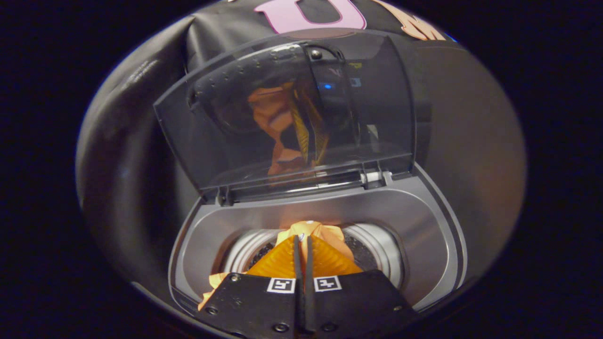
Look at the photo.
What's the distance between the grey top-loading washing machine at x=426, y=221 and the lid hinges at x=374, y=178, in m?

0.09 meters

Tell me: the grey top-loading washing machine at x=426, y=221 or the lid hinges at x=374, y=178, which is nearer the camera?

the grey top-loading washing machine

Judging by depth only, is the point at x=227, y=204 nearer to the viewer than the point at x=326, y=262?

no

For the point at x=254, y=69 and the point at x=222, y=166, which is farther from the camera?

the point at x=222, y=166

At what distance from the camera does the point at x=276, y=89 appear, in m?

0.13 meters

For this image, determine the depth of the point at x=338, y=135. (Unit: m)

0.17 meters

